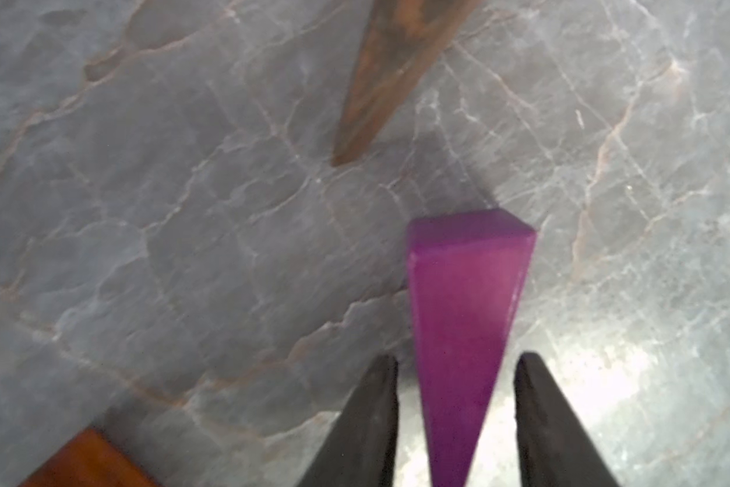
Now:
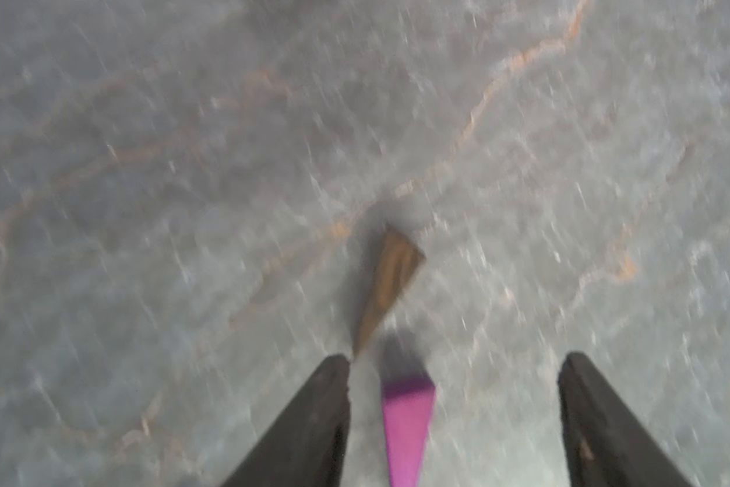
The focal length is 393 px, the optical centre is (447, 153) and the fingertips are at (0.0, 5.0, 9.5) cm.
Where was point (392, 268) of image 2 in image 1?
out of view
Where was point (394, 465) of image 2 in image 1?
[431, 372]
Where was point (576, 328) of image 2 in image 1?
out of view
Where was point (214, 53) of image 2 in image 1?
out of view
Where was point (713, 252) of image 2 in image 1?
out of view
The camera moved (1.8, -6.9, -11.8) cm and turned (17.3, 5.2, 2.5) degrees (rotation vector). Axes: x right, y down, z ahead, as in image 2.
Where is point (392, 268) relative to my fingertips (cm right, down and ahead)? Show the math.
Match in image 1: out of view, so can't triangulate
Depth by eye ≈ 20.0 cm
Right of the camera ≈ -2.8 cm
Down from the camera ≈ 5.5 cm
Offset = (right, down, depth) - fingertips = (-2.8, 5.5, 20.0) - (0.0, 5.0, 9.5) = (-2.8, 0.5, 10.5) cm
Between the fingers? no
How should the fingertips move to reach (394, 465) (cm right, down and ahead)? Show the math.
Match in image 1: (431, 372)
Lens distortion: small, but non-square pixels can throw off triangulation
Depth by eye ≈ 17.8 cm
Right of the camera ≈ -2.4 cm
Down from the camera ≈ 13.2 cm
Offset = (right, down, depth) - fingertips = (-2.4, 13.2, 17.8) - (0.0, 5.0, 9.5) = (-2.4, 8.2, 8.3) cm
Between the fingers? no
